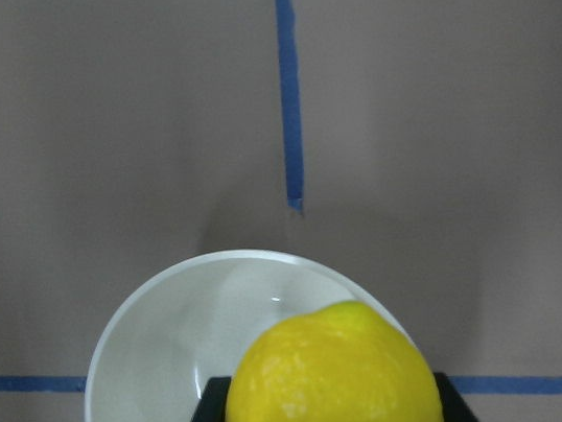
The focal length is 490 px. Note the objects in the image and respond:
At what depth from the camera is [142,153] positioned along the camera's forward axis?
10.77 inches

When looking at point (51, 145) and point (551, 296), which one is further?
point (51, 145)

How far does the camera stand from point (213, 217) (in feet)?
0.885

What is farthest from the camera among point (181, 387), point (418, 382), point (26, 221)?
point (26, 221)

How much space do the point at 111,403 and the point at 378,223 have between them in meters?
0.158

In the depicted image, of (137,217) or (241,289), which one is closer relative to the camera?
(241,289)

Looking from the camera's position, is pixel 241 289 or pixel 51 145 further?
pixel 51 145

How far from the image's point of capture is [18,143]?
286mm

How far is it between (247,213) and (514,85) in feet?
0.493

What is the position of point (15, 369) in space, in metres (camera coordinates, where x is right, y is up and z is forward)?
(-0.164, -0.098, 0.300)

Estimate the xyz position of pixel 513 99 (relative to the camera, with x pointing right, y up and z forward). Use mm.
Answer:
(115, 55, 239)

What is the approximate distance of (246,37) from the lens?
25.9 cm

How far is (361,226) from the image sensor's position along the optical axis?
25.6 centimetres

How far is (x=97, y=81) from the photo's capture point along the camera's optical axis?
275mm

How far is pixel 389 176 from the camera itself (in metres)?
0.252

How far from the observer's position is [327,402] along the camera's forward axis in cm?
12.1

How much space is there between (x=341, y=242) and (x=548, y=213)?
4.12 inches

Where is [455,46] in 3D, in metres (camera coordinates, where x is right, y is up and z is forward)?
(0.087, 0.081, 0.241)

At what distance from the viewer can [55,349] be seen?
29.4 cm

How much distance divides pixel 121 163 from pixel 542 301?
9.33 inches

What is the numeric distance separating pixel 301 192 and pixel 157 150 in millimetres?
84

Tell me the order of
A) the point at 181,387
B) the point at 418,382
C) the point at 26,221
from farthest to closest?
the point at 26,221 > the point at 181,387 > the point at 418,382

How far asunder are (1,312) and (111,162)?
11.9 cm
